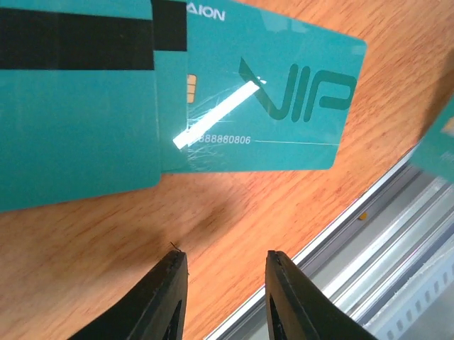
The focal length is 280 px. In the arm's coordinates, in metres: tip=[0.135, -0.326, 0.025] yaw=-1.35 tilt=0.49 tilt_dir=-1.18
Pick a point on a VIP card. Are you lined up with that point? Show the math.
VIP card: pixel (284, 92)
Going straight down, the gripper lands at: (208, 241)
Gap right in the picture ≈ 0.030 m
Gap up in the picture ≈ 0.055 m
Picture right, in the arm's axes = (cos(yaw), sin(yaw)) = (cos(-1.35), sin(-1.35)) = (0.219, -0.976)
Picture up, in the arm's axes = (-sin(yaw), cos(yaw)) = (0.976, 0.219)
Move = gap right * picture right + gap up * picture up = 0.030 * (0.219, -0.976) + 0.055 * (0.976, 0.219) = (0.060, -0.017) m
New position = tip + move = (0.135, -0.326) + (0.060, -0.017) = (0.195, -0.343) m
Length of the move = sqrt(0.060^2 + (-0.017)^2) = 0.062 m
Lined up (within 0.02 m)? 0.062 >= 0.02, so no
